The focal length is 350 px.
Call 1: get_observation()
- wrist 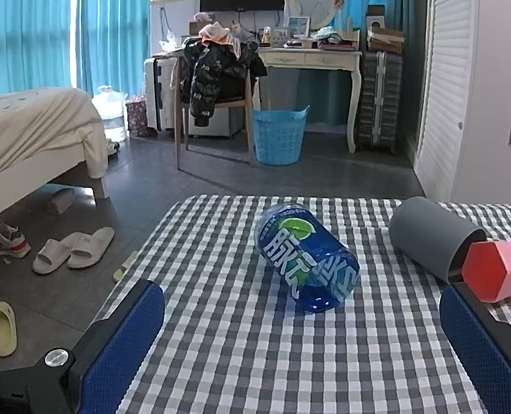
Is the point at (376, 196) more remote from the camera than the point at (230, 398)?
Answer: yes
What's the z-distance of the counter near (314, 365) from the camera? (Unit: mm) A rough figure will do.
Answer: about 261 mm
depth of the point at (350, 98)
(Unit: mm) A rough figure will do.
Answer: about 2467 mm
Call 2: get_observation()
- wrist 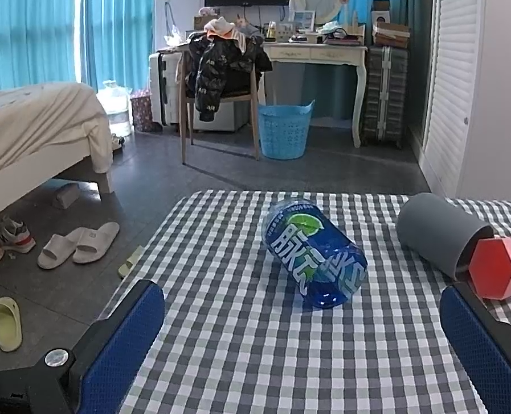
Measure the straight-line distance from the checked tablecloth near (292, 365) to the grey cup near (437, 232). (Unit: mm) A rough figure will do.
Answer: about 204 mm
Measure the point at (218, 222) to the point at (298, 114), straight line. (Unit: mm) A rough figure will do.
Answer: about 1688 mm
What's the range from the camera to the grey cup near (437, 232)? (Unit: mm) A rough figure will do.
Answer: about 332 mm
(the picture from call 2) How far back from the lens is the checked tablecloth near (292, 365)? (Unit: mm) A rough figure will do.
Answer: about 259 mm
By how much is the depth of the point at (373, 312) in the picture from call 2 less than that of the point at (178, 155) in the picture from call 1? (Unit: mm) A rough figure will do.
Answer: 1779 mm
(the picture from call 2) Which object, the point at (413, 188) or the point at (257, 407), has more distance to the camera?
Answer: the point at (413, 188)
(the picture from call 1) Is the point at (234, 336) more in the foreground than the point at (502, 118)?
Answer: yes
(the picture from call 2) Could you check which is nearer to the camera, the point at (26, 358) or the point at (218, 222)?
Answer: the point at (218, 222)
